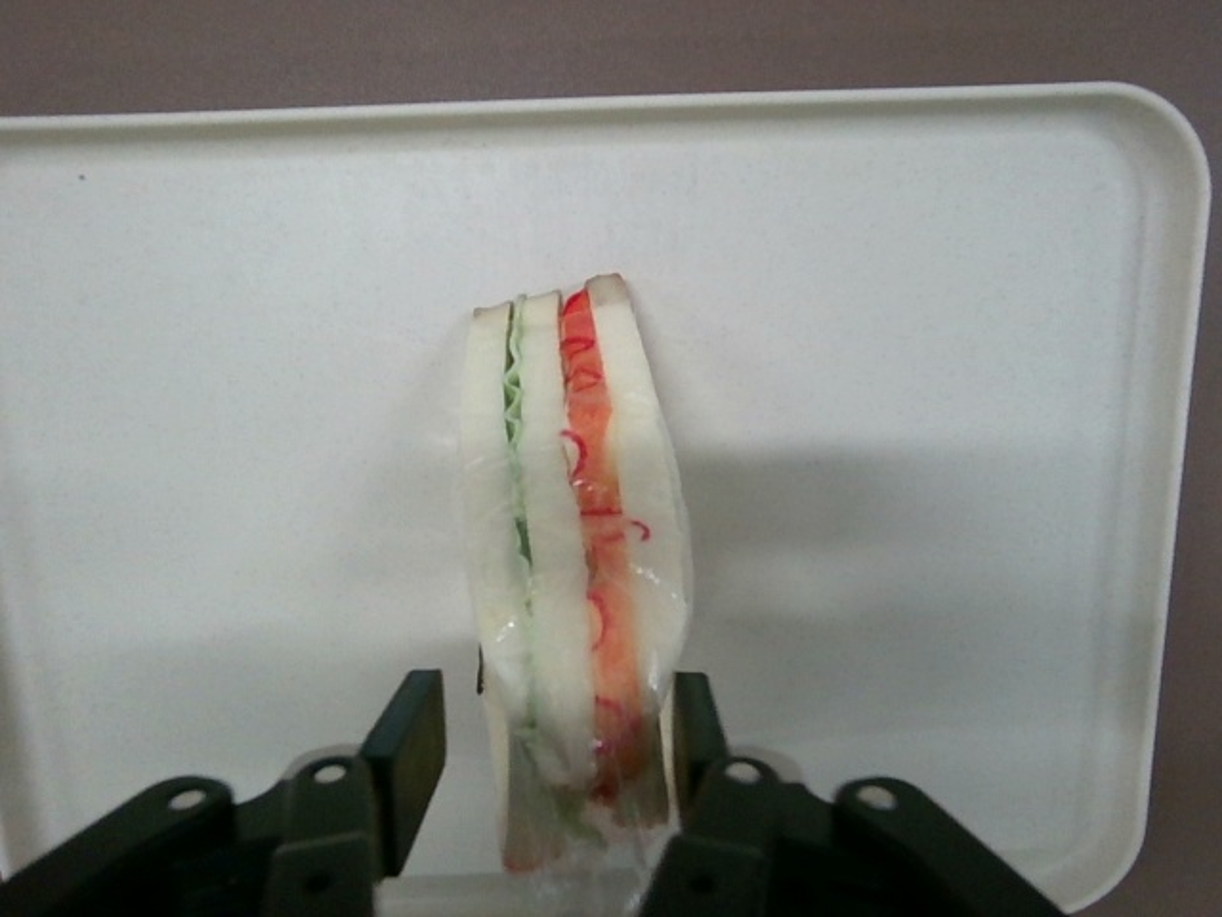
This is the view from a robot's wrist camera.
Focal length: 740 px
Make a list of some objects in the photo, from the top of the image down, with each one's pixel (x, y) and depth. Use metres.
- white plastic tray: [921, 360]; 0.226 m
- wrapped sandwich: [579, 568]; 0.154 m

